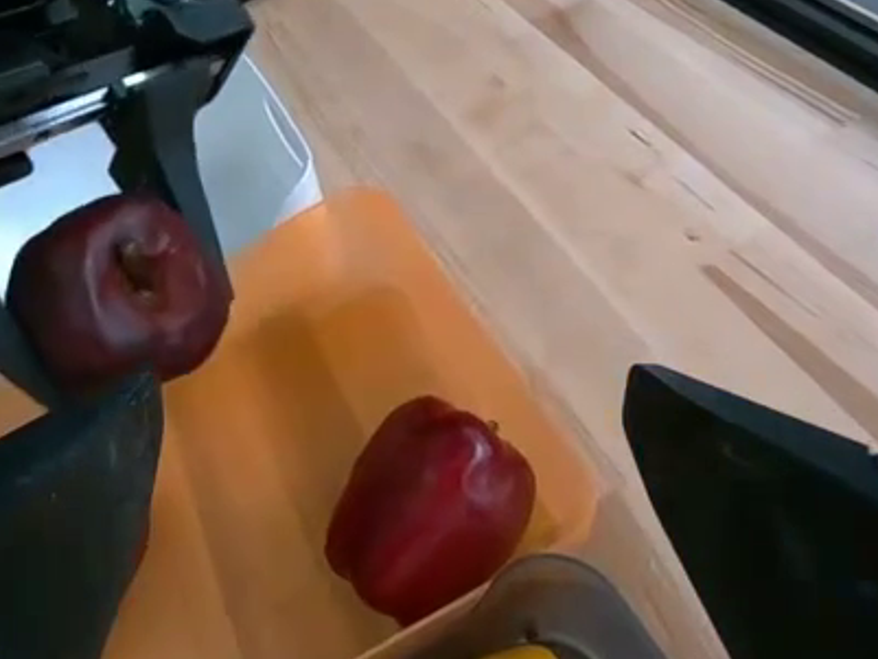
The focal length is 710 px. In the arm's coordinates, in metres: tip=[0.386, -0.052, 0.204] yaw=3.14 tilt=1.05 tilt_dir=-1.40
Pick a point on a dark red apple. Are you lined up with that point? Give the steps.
Dark red apple: pixel (117, 287)
Spot straight below the gripper: (526, 643)
Gap right in the picture ~ -0.089 m
Gap up in the picture ~ 0.068 m
Picture right, in the arm's axes = (cos(yaw), sin(yaw)) = (cos(3.14), sin(3.14)) = (-1.000, 0.002)
Picture up, in the arm's axes = (-sin(yaw), cos(yaw)) = (-0.002, -1.000)
Move = gap right * picture right + gap up * picture up = -0.089 * (-1.000, 0.002) + 0.068 * (-0.002, -1.000) = (0.089, -0.068) m
Target = tip + move = (0.386, -0.052) + (0.089, -0.068) = (0.475, -0.120) m
Distance to move = sqrt(0.089**2 + (-0.068)**2) = 0.112 m
Lined up (within 0.02 m)? 0.112 >= 0.02, so no
